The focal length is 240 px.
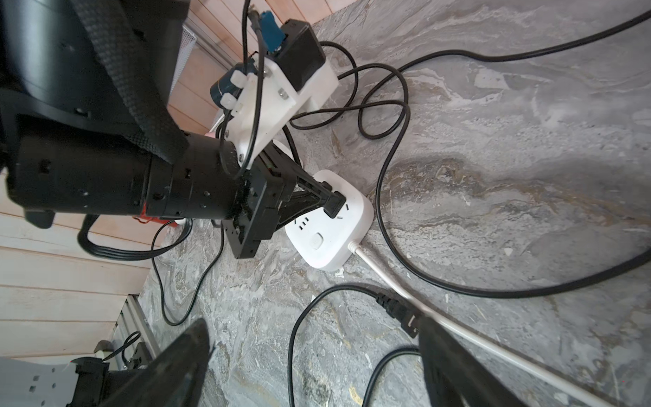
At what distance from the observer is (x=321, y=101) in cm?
16.5

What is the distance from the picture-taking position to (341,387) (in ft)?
0.781

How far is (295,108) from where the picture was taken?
15.4 centimetres

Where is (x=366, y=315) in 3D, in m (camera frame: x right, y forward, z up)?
(0.041, 0.246, -0.107)

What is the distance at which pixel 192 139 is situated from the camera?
138mm

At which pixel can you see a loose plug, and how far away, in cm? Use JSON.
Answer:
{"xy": [395, 310], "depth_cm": 21.2}

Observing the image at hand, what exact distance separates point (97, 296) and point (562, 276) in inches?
36.23

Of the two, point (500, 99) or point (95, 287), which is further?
point (95, 287)

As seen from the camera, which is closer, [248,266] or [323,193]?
[323,193]

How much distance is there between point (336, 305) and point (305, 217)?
10.2 cm

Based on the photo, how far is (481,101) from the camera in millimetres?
244

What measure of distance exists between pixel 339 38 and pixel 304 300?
42.8 cm

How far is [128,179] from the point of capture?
12.2 cm

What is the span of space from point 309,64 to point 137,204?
5.08 inches

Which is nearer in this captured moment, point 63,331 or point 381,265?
point 381,265

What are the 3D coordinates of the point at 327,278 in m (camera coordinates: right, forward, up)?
(0.002, 0.286, -0.083)

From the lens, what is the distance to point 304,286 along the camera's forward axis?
0.304 m

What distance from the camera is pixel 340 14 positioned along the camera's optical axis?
459 mm
